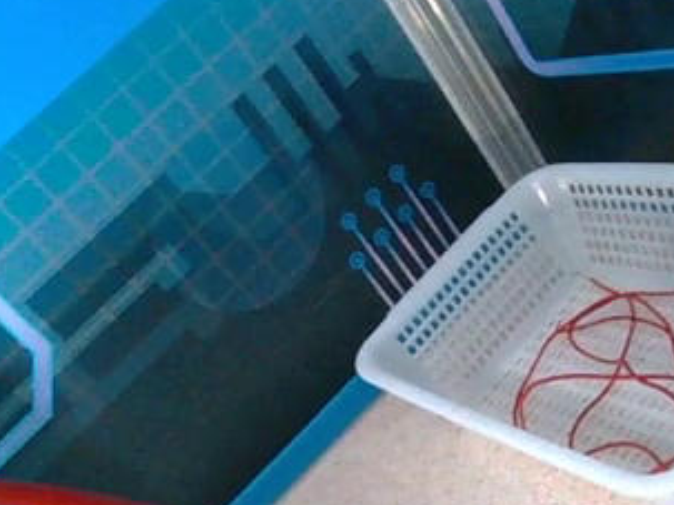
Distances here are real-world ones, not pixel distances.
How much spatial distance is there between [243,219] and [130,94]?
15.7 cm

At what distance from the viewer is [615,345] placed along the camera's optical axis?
2.337ft

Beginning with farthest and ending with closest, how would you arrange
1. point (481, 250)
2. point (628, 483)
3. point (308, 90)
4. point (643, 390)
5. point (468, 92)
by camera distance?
point (468, 92) > point (308, 90) > point (481, 250) > point (643, 390) > point (628, 483)

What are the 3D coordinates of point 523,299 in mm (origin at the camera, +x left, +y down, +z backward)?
(-169, 44, -796)

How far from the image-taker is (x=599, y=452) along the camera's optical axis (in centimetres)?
63.3

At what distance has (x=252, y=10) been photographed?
0.836 meters

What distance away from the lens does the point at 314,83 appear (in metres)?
0.873

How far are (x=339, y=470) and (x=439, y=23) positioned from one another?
17.85 inches

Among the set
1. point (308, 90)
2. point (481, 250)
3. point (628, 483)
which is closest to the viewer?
point (628, 483)

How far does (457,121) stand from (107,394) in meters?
0.462

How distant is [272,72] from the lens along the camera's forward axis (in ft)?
2.796

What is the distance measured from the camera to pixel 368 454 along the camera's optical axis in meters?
0.806

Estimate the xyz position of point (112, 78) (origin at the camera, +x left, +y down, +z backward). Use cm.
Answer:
(19.9, -15.2, -78.4)

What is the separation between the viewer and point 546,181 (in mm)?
793

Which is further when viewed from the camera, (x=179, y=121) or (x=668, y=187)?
(x=179, y=121)

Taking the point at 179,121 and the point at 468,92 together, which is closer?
the point at 179,121

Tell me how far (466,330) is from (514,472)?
0.145 m

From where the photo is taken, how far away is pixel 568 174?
774 mm

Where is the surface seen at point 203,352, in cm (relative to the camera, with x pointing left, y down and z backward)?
(13.2, 10.0, -85.5)

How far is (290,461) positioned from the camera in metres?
0.884

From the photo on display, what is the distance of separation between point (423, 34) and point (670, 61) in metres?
0.262

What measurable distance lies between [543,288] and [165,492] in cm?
42.1

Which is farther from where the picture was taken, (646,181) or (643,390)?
(646,181)
